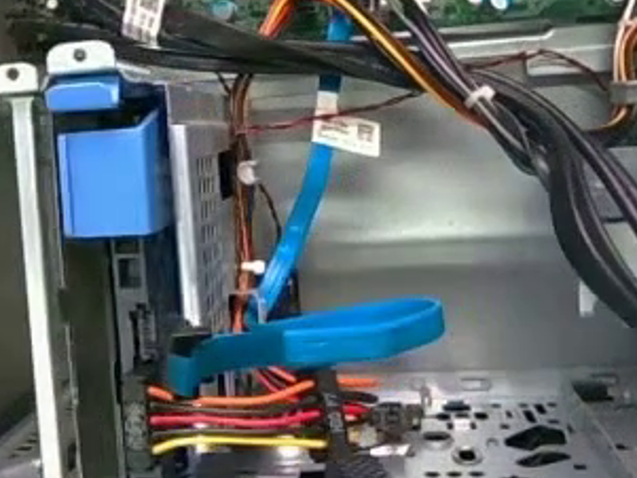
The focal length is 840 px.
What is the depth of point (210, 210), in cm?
24.6
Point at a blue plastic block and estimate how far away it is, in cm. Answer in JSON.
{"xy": [115, 170], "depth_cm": 20.6}
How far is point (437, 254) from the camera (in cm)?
34.9
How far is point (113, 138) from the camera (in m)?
0.206
